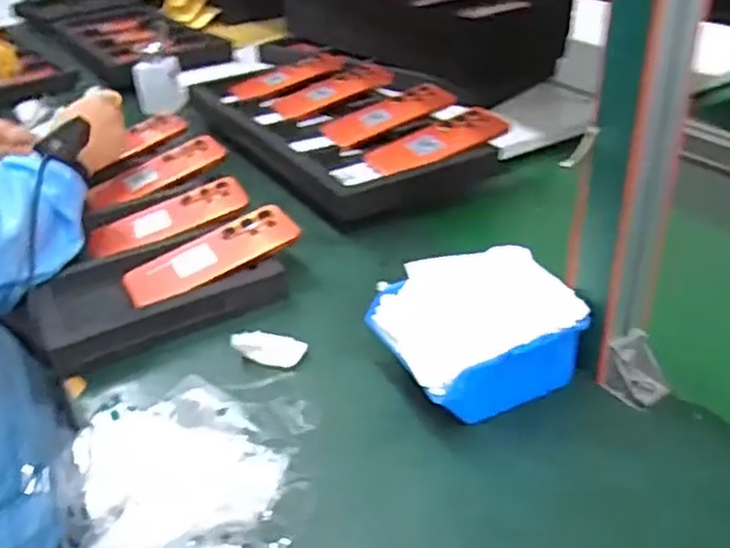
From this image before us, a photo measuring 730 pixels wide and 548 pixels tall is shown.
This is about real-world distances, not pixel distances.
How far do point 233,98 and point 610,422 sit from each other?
0.729 m

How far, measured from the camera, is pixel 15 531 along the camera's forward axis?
2.484 feet

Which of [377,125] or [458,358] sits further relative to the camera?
[377,125]

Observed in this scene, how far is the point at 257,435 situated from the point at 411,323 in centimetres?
14.5

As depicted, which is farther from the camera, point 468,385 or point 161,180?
point 161,180

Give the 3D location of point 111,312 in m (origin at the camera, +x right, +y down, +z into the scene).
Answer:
(-0.233, 0.036, 0.682)

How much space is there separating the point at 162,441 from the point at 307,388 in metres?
0.121

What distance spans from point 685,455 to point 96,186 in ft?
2.292

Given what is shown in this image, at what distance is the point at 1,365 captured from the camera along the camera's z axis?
2.636 ft

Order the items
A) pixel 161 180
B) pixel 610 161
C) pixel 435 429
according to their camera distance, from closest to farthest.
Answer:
pixel 610 161
pixel 435 429
pixel 161 180

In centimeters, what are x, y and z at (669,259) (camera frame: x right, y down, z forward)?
(36.6, -1.8, 89.2)

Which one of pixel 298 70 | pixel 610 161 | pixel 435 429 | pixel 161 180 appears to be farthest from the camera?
pixel 298 70

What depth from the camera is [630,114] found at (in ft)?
1.550

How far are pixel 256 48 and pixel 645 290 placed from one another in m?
0.905

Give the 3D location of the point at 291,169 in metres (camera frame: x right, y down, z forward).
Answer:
(-0.083, -0.119, 0.844)

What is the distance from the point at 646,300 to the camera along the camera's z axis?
563 millimetres

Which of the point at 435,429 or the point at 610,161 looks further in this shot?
the point at 435,429

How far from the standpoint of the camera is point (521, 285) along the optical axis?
22.78 inches

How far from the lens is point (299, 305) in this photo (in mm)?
693

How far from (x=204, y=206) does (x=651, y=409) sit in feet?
1.606

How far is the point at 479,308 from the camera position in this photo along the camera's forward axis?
1.866ft

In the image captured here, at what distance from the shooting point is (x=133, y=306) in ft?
2.247

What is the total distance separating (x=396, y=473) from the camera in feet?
1.744
